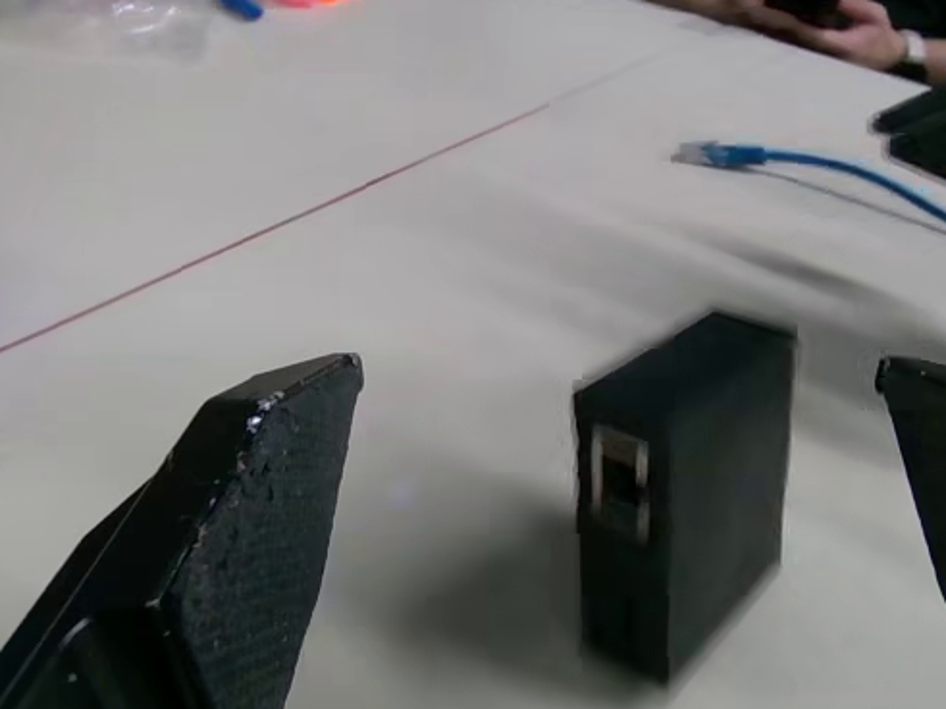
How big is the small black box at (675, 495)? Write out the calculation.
True size ≈ 6.4 cm
Opposite edges: (663, 685), (687, 325)
Size in the image = √((687 - 663)² + (685 - 325)²) = 361 px
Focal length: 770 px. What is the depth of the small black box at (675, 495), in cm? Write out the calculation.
Depth = focal length × true size / size in the image = 770 × 6.4 / 361 = 13.7 cm
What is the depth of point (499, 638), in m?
0.136
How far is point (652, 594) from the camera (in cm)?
12.6
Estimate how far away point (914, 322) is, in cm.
26.3
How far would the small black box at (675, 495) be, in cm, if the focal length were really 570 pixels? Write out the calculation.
Depth = focal length × true size / size in the image = 570 × 6.4 / 361 = 10.1 cm
